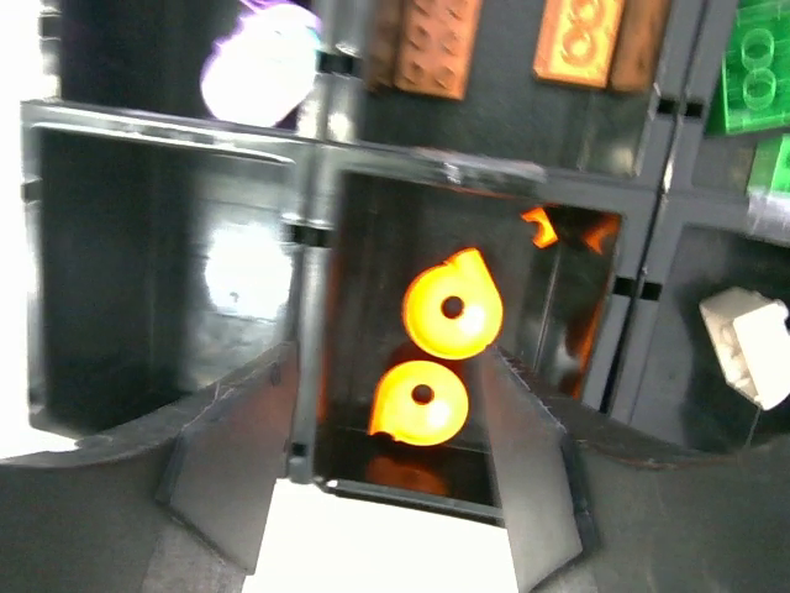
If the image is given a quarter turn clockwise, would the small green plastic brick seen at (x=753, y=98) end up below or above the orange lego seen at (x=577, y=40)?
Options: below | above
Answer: below
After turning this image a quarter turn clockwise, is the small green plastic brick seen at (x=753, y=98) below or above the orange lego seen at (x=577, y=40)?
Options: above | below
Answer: below
